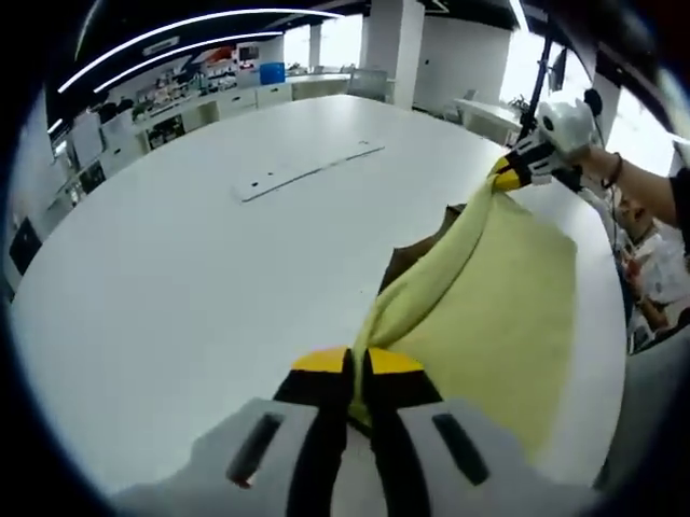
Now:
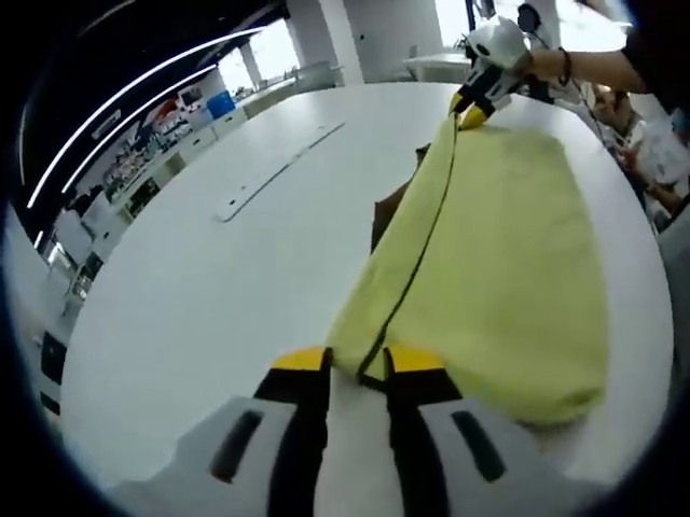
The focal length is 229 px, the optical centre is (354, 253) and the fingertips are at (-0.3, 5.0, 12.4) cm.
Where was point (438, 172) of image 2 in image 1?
[466, 239]
